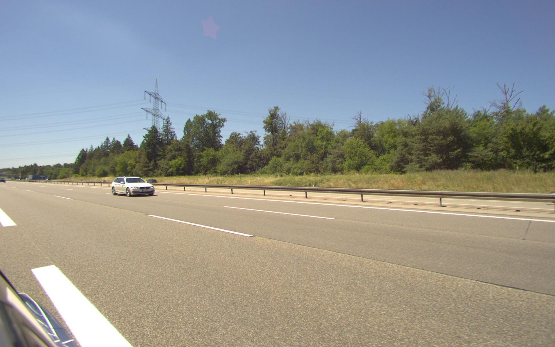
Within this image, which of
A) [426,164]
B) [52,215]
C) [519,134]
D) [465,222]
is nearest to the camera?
[465,222]

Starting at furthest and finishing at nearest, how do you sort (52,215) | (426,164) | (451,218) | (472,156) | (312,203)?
1. (426,164)
2. (472,156)
3. (312,203)
4. (52,215)
5. (451,218)

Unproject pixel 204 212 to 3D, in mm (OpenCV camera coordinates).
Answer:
(-2861, 1631, 11991)

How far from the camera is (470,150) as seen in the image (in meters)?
46.6

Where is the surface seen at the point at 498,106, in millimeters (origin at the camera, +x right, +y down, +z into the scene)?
(50283, -14400, 64385)

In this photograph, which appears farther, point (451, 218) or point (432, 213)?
point (432, 213)

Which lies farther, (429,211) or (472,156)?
(472,156)

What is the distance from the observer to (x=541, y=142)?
120 ft

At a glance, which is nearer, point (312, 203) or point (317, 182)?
point (312, 203)

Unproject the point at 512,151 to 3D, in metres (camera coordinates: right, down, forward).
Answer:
(36.27, -3.16, 43.63)

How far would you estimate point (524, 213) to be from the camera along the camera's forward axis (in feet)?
35.1

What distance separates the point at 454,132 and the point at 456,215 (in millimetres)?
43086

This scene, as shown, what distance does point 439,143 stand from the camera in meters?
45.9

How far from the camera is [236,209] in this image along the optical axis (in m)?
12.9

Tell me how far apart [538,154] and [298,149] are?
48.9 metres

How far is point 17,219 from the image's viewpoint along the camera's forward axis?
10573 millimetres

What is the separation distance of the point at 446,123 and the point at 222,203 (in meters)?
43.4

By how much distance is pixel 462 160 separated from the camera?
45884mm

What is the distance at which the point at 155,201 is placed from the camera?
18.0 m

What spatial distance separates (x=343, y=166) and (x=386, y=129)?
60.4 feet

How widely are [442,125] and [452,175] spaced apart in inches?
620

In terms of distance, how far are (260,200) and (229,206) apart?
3.61m

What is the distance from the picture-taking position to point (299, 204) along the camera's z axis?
15148 millimetres
